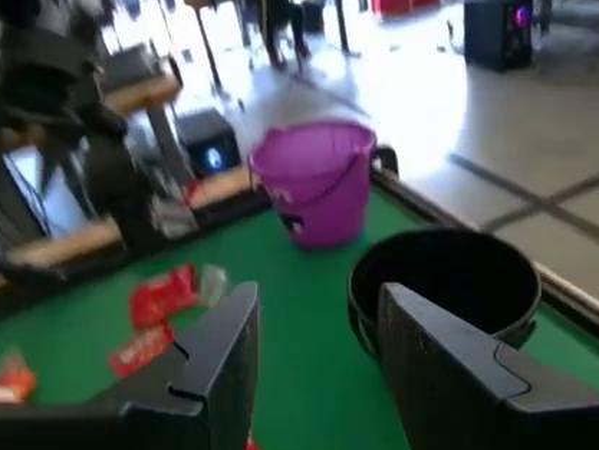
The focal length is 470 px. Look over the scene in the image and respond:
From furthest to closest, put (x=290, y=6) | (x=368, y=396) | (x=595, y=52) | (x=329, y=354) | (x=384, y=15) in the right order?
(x=384, y=15)
(x=290, y=6)
(x=595, y=52)
(x=329, y=354)
(x=368, y=396)

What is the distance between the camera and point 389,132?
2.94 meters

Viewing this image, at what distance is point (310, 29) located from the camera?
4.69 meters

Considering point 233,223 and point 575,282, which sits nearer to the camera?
point 233,223

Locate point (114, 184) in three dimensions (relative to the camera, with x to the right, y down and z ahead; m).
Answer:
(-0.251, -0.055, 0.628)

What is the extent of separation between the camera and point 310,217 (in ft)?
1.91

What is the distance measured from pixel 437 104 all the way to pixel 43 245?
2877 millimetres

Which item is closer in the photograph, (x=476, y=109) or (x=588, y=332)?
(x=588, y=332)

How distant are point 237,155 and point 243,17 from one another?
2286 mm

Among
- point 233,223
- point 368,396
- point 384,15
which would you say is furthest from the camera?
point 384,15

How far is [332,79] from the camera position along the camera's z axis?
4.08 m

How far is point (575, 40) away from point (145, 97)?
3379 mm

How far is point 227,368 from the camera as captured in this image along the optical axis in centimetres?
7.0

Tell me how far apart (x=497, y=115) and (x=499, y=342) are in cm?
307.1

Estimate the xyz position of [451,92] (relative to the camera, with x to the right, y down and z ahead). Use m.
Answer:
(1.064, -0.926, 3.313)

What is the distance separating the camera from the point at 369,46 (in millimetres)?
4553

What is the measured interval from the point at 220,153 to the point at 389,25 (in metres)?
3.06

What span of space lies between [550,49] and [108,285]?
395.6cm

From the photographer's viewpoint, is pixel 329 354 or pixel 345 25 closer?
pixel 329 354

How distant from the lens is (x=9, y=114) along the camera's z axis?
0.41m

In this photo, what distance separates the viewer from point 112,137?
493mm

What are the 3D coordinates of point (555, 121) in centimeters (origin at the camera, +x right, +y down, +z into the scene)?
(142.0, -57.5, 263.1)

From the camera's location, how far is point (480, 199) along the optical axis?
7.011ft
